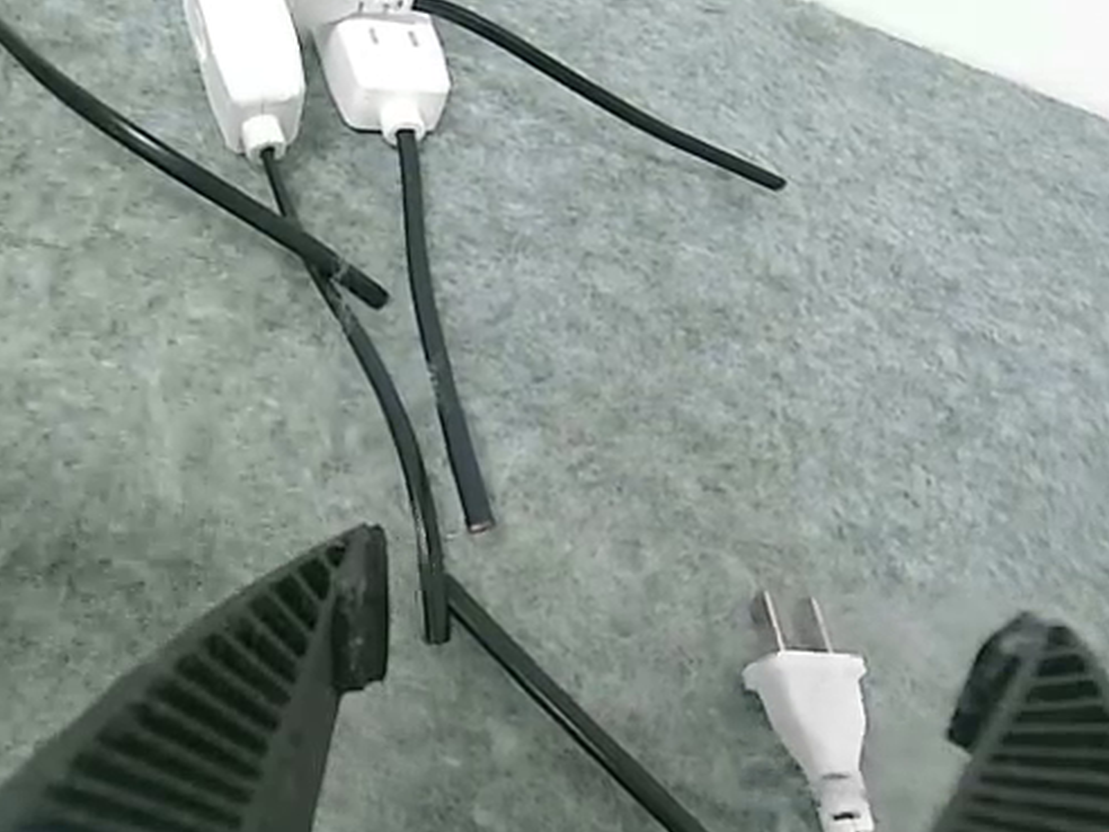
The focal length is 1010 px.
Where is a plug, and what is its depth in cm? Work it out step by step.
Pixel: (810, 695)
Endpoints: (782, 742), (862, 701)
Span in pixels = √((862 − 782)² + (742 − 701)²) = 90 px
Real span ≈ 1.7 cm
Distance from the camera = focal length × real span / span in pixels = 1010 × 1.7 / 90 = 19.1 cm
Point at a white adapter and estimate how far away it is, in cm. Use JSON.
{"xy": [235, 7], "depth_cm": 24.0}
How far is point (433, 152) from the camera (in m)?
0.268
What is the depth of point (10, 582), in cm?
17.8
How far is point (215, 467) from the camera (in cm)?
20.0
